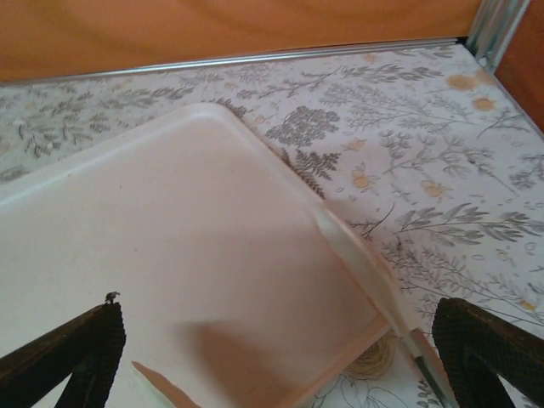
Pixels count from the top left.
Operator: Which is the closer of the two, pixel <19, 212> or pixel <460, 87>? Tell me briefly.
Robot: Pixel <19, 212>.
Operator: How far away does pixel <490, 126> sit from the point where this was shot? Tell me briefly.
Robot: Roughly 306 mm.
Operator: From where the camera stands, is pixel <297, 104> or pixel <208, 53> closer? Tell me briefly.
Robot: Pixel <297, 104> is in front.
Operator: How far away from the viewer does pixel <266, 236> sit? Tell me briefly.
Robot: It's roughly 245 mm from the lens.
